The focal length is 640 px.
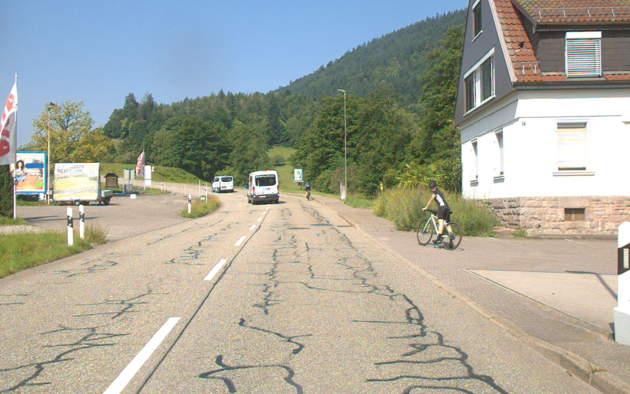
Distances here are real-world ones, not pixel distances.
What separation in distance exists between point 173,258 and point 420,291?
234 inches

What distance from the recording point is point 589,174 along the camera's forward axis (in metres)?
21.7

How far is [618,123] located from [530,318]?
653 inches

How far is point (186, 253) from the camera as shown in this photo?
46.4 ft

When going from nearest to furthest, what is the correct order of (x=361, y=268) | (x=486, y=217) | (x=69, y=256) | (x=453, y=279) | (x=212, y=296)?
1. (x=212, y=296)
2. (x=453, y=279)
3. (x=361, y=268)
4. (x=69, y=256)
5. (x=486, y=217)

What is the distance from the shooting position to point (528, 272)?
1147cm

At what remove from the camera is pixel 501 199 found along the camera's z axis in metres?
23.8

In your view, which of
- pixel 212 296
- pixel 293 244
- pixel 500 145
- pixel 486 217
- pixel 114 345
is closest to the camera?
pixel 114 345

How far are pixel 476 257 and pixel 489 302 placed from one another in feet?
18.4

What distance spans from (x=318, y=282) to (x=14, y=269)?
632cm

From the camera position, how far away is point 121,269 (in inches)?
463

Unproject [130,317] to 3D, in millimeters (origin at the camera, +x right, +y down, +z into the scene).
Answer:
(-2155, 1338, 7458)

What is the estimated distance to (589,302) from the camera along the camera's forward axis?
855 centimetres

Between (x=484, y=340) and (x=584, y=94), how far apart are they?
1749 cm

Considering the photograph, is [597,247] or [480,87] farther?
[480,87]

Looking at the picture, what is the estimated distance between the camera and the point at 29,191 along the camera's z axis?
46994mm

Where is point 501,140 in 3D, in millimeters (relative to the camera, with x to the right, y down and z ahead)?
(7161, -2065, 24715)

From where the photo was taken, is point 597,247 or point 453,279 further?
point 597,247

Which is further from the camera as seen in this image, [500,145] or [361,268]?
[500,145]

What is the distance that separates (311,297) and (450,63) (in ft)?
246

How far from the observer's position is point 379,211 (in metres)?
29.6

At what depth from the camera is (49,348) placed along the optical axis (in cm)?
618

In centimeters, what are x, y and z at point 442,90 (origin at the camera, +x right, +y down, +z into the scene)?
(1403, -1111, 7030)
